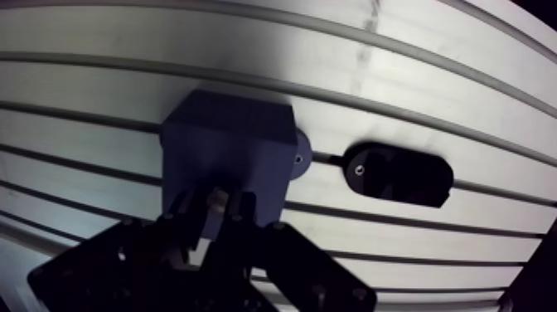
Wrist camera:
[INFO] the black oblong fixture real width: 4.3 cm
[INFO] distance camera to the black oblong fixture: 24.3 cm
